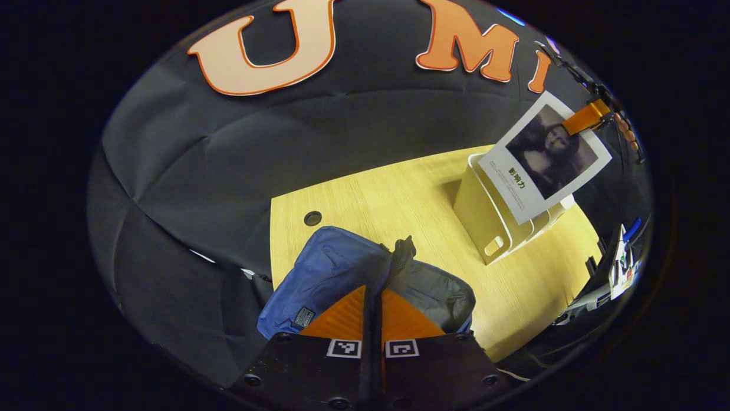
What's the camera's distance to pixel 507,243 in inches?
Roughly 12.0 inches
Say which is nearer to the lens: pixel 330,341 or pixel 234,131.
Pixel 330,341
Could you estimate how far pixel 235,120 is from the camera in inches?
Roughly 12.9 inches
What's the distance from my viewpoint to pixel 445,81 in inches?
Roughly 14.2 inches
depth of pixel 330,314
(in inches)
Roughly 3.7 inches
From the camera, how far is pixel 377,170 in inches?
Roughly 25.8 inches
